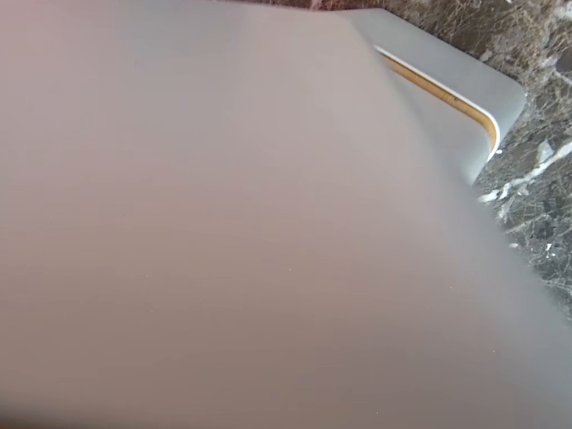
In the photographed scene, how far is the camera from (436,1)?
0.942 ft

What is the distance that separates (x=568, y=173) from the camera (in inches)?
11.13

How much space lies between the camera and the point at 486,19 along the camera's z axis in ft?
0.91

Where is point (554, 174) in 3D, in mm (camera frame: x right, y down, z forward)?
(171, -23, 287)

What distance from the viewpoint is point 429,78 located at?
216 mm

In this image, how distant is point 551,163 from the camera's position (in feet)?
0.94

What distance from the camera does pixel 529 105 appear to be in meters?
0.28

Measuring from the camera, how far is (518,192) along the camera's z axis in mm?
300

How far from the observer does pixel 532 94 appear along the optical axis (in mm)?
279

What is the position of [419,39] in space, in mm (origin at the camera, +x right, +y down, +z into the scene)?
(82, -103, 271)

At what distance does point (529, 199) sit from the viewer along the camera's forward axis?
299 millimetres
